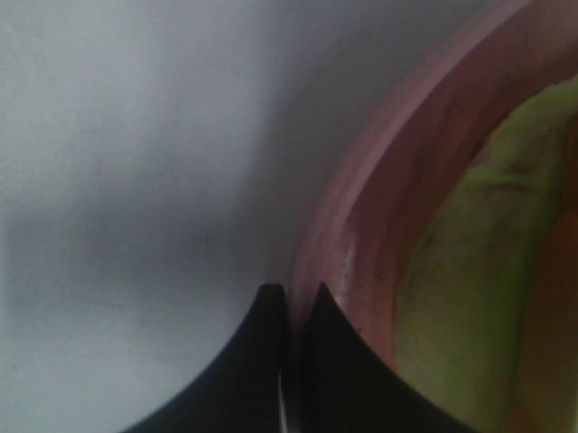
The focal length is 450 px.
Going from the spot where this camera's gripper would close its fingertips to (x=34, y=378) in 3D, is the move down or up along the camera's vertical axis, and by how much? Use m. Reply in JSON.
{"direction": "down", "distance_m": 0.019}

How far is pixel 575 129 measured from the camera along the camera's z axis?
0.125 metres

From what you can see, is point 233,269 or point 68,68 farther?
point 233,269

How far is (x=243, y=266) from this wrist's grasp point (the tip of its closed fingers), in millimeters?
22

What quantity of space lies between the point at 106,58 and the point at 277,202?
0.189ft

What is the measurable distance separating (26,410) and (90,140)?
0.082 metres

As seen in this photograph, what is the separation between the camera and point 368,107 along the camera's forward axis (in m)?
0.129

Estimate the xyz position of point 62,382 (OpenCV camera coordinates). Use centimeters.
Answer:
(-6.5, 5.3, 13.1)

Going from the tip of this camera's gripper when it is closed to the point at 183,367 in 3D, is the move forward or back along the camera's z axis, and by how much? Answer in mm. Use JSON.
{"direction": "forward", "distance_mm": 19}

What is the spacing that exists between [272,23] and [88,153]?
0.187ft

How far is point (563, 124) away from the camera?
0.407ft

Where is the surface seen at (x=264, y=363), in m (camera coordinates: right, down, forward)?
(-0.004, 0.029, 0.079)

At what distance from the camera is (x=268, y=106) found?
12.2 centimetres

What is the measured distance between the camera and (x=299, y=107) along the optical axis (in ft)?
0.406

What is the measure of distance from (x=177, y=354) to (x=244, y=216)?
0.156ft

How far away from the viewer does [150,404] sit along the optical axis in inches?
5.53

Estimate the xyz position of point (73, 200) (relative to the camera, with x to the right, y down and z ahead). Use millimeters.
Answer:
(-55, 0, 117)

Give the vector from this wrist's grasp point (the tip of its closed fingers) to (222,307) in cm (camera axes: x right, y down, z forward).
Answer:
(-2.0, 0.1, 1.6)

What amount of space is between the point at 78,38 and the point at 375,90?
0.077m

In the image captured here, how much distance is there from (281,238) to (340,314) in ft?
0.133

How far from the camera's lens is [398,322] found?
0.426 ft

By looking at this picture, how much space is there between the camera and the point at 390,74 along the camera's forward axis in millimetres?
127

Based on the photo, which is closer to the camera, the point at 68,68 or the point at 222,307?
the point at 68,68

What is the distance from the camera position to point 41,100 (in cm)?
10.8
